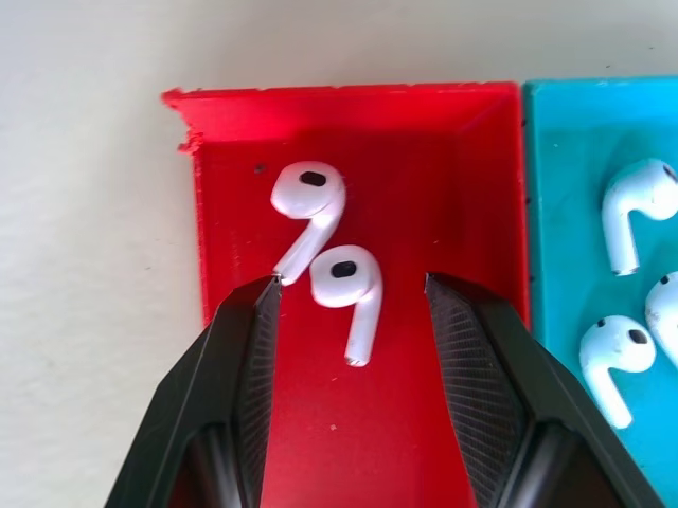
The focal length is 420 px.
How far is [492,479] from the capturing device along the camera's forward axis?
6.5 cm

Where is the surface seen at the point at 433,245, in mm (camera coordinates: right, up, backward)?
(31, 2, -128)

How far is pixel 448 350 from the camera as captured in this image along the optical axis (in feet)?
0.28

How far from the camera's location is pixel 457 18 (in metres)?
0.14

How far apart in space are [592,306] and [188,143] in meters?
0.14

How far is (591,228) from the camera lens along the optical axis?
13.5 centimetres

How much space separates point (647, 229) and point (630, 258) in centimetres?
1.6

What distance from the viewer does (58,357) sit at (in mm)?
129

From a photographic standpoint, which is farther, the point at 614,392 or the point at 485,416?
the point at 614,392

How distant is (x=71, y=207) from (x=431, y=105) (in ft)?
0.36

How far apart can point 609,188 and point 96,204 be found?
0.16m

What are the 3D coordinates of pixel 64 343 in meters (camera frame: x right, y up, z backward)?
(-0.084, -0.029, -0.129)

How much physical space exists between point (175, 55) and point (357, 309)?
96 mm

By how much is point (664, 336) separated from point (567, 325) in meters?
0.03

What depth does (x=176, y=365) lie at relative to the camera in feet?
0.22

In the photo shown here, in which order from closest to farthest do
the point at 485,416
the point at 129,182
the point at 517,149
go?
1. the point at 485,416
2. the point at 517,149
3. the point at 129,182

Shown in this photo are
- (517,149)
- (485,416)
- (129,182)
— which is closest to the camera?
(485,416)

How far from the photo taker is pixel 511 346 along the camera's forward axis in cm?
6.5

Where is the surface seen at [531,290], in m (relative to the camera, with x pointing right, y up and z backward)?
(0.051, -0.010, -0.107)

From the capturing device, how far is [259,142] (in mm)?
116

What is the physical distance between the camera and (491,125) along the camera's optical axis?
110 millimetres

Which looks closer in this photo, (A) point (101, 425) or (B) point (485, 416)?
(B) point (485, 416)
